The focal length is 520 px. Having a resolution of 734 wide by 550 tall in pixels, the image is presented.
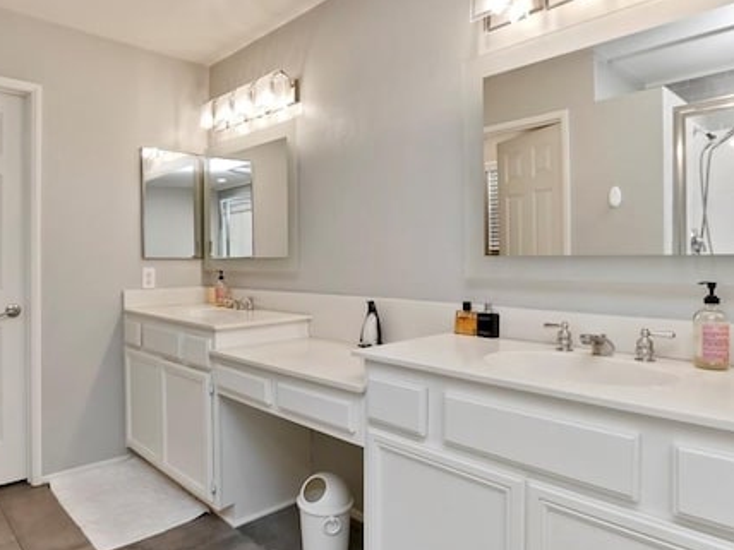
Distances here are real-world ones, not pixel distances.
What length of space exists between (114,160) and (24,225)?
589mm

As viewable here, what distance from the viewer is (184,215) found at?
306cm

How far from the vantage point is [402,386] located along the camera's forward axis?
4.83ft

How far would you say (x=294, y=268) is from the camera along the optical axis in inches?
102

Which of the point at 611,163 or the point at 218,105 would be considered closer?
the point at 611,163

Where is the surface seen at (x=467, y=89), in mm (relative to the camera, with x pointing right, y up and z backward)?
(358, 680, -1914)

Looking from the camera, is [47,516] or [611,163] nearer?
[611,163]

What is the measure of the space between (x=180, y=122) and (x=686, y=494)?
2.97 metres

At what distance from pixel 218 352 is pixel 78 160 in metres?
1.42

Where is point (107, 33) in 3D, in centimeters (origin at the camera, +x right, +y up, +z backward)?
(-143, 133, -262)

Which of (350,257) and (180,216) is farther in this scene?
(180,216)

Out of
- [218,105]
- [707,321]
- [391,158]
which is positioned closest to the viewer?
[707,321]

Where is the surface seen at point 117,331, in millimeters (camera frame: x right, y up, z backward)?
(-1423, -323, -2798)

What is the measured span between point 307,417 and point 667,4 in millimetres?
1633

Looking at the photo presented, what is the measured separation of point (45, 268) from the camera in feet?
8.23

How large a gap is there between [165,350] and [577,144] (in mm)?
1973

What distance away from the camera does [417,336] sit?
209 cm

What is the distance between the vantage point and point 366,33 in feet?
7.36

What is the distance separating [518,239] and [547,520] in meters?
0.89

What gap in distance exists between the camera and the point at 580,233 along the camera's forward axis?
1.68m

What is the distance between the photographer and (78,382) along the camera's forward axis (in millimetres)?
2659

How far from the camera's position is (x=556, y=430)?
1.20 metres

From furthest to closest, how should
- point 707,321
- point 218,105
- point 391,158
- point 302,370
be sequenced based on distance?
point 218,105, point 391,158, point 302,370, point 707,321
